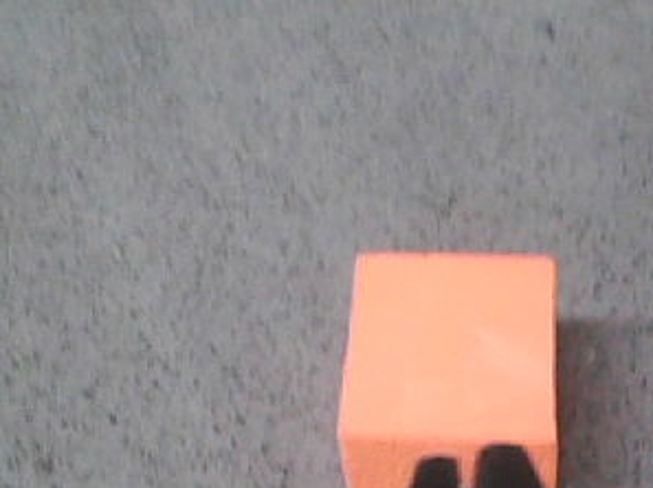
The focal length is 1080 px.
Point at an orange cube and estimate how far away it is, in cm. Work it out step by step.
Position in the image: (447, 372)
Edges: (344, 389), (552, 389)
Apparent size = 552 − 344 = 208 px
True size ≈ 5.6 cm
Depth = focal length × true size ÷ apparent size = 1080 × 5.6 ÷ 208 = 29.1 cm
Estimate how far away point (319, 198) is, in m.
0.42
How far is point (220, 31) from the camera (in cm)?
48.0
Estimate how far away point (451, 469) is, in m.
0.11
